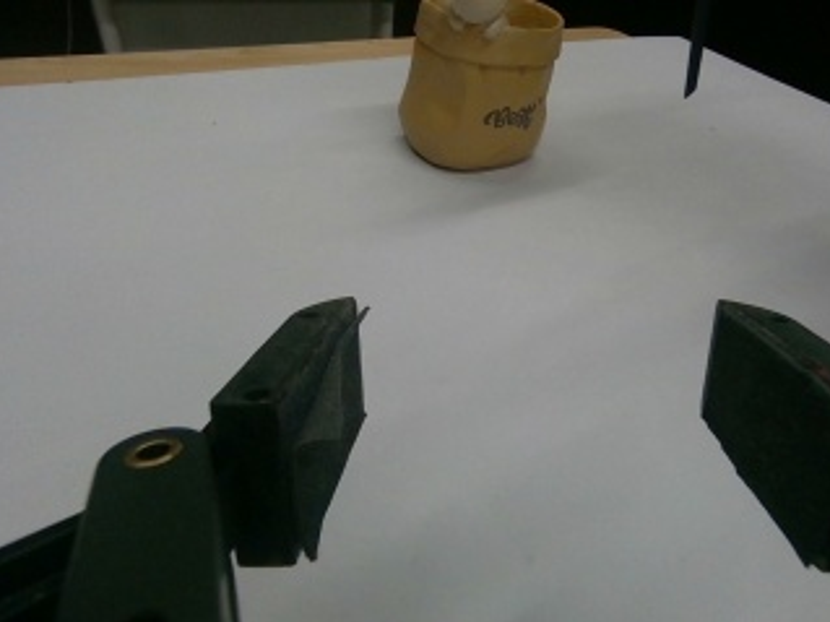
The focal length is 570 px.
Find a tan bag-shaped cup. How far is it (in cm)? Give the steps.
Position in the image: (472, 110)
Endpoints: (412, 69), (544, 95)
Size in the image = sqrt((544 - 412)^2 + (95 - 69)^2) = 135 px
Real size ≈ 7.4 cm
Distance from the camera = focal length * real size / size in the image = 570 * 7.4 / 135 = 31.2 cm
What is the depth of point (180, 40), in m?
1.487
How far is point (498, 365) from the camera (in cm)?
21.5
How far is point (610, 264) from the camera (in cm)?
27.9
